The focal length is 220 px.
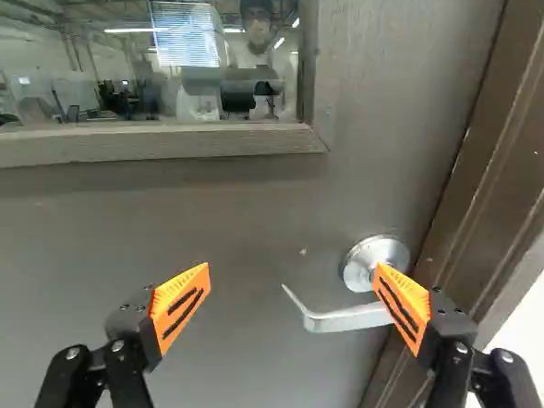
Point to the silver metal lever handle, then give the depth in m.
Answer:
(345, 318), 0.201 m

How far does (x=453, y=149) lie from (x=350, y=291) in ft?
0.660

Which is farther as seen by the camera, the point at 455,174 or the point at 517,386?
the point at 455,174

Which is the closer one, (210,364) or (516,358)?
(516,358)

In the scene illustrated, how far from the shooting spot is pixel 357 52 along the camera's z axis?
169 millimetres

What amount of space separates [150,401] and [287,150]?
0.558 ft

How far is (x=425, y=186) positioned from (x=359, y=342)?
272mm

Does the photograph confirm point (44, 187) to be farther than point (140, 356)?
Yes

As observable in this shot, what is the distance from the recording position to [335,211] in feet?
0.753

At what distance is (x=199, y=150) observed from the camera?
0.589 ft

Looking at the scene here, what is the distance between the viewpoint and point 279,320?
29.5cm

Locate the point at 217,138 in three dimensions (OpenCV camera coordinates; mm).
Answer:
(-42, -50, 178)

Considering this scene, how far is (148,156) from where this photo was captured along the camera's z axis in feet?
0.583

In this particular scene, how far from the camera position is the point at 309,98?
180mm

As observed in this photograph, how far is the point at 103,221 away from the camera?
209mm

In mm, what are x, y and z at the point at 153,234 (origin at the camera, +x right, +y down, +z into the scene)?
(-113, 30, 219)

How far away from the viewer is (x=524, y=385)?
75mm

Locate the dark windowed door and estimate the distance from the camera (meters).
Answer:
[242, 223], 0.224 meters

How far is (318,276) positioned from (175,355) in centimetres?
22.8
